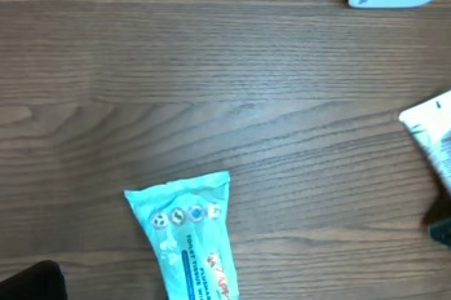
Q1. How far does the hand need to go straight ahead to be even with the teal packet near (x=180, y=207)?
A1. 22 centimeters

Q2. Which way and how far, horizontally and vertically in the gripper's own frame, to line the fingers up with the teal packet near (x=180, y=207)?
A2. Left by 8 centimeters, down by 13 centimeters

